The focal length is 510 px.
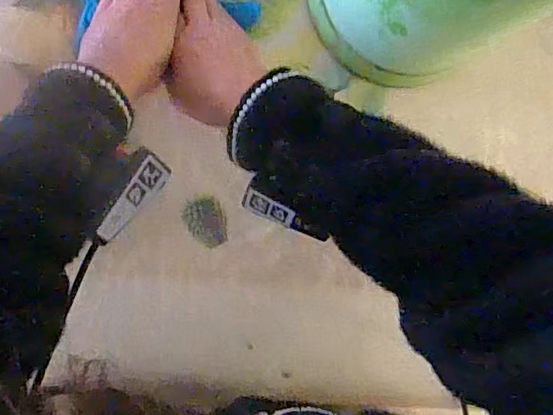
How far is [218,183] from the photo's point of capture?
452mm

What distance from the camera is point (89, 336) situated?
1.383 ft

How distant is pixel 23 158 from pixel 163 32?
0.511 feet

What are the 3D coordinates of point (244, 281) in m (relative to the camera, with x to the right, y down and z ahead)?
(-0.030, 0.065, 0.464)

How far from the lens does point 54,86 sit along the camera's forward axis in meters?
0.29

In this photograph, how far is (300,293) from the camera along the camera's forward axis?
0.47 meters

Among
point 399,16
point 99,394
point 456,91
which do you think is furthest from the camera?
point 456,91

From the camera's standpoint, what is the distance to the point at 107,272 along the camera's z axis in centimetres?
43.0

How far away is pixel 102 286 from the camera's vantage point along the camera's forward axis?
0.43 m

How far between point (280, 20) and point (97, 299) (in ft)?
0.98

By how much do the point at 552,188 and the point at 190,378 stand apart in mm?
389

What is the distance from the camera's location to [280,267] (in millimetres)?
466

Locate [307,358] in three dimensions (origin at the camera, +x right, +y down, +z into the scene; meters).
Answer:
(0.024, 0.128, 0.464)

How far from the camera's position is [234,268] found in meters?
0.46

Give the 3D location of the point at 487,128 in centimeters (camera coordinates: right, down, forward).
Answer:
(20.3, -7.9, 51.3)

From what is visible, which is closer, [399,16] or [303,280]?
[399,16]

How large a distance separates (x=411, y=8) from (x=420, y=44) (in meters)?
0.05

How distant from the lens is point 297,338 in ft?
1.53

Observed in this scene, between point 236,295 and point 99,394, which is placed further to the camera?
point 236,295

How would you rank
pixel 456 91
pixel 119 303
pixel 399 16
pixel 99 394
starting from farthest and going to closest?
pixel 456 91 > pixel 119 303 > pixel 399 16 > pixel 99 394

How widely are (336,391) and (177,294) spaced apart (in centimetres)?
15.7

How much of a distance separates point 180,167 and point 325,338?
7.63 inches

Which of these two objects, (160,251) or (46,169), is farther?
(160,251)
